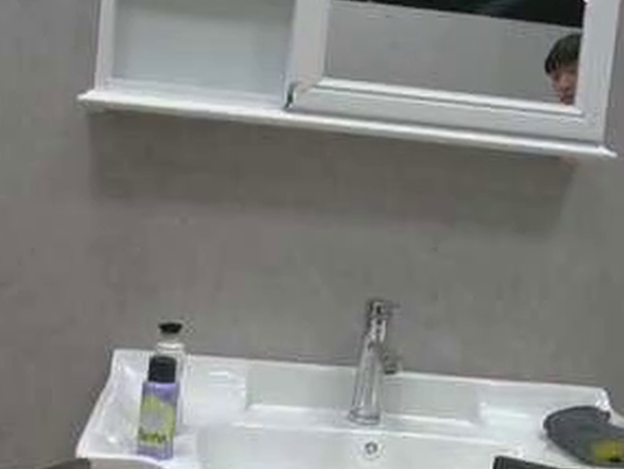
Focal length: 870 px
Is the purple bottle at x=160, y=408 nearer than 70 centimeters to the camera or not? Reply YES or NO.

NO.

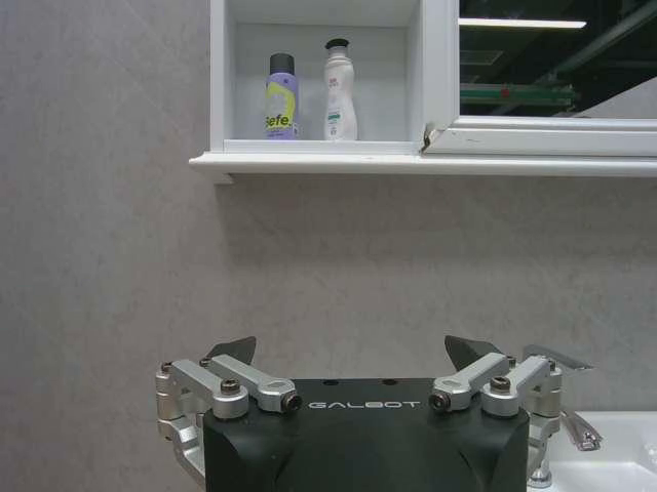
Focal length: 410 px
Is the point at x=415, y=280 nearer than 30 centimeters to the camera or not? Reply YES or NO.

NO.

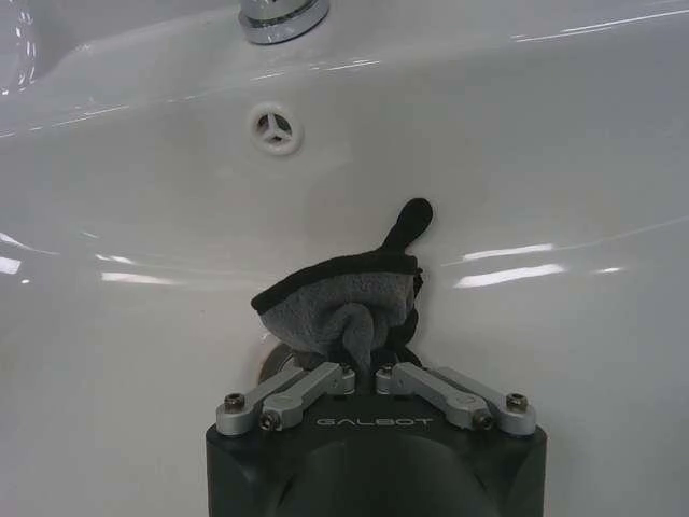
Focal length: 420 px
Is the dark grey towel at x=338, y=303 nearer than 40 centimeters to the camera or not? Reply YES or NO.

YES.

